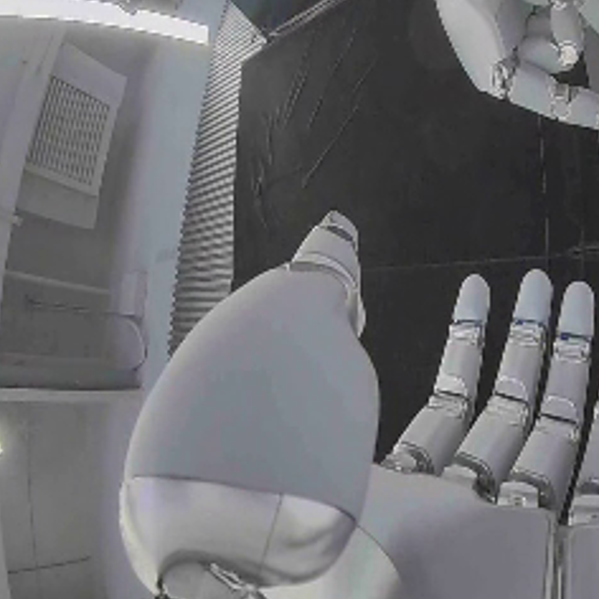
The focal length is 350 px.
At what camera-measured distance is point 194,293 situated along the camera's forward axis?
1795 mm

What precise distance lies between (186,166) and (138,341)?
93.1 centimetres

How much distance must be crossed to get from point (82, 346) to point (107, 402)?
37.1cm

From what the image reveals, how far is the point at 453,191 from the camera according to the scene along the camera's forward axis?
0.750 m

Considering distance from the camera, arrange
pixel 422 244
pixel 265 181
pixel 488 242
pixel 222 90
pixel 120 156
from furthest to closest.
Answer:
pixel 120 156
pixel 222 90
pixel 265 181
pixel 422 244
pixel 488 242

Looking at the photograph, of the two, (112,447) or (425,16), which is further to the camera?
(112,447)

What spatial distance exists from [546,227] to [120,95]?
245.4 centimetres

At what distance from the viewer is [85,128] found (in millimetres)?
1906

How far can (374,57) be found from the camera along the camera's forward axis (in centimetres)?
94.0

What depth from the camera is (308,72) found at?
3.839 feet

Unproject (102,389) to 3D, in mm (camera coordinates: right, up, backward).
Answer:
(-1231, -449, -1991)

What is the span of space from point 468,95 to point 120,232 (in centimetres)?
228.2

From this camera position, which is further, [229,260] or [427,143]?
[229,260]

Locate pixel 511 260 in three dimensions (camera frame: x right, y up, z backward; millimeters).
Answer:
(445, 64, -638)

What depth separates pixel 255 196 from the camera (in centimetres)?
139.4

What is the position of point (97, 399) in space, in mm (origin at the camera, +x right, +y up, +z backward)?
(-1221, -482, -1908)

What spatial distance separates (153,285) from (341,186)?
1.505 meters

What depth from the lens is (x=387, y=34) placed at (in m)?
0.905

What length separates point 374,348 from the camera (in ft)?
2.994

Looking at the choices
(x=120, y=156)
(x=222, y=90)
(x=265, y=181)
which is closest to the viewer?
(x=265, y=181)

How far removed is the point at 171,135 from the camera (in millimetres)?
2072

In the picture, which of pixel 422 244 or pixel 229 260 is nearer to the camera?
pixel 422 244

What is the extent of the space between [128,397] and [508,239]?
211.8 centimetres
